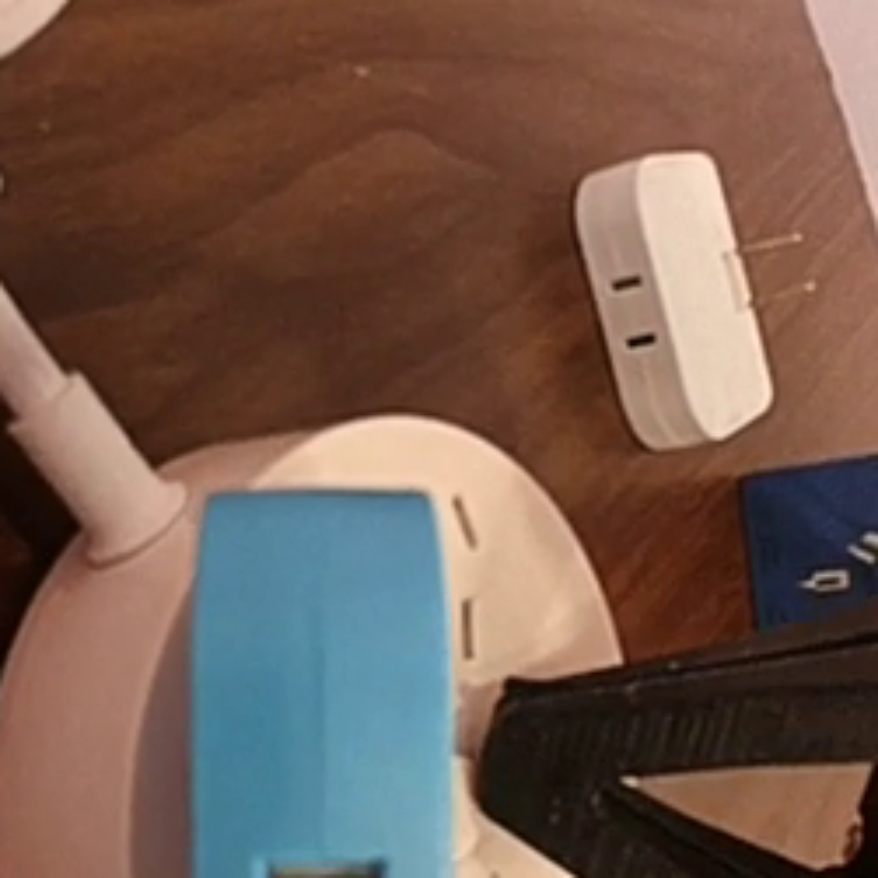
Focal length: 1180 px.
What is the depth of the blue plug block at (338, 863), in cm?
6.9
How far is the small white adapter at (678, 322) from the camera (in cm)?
25.3
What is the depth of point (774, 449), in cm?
31.5
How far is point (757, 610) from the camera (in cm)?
28.7
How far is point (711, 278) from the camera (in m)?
0.26
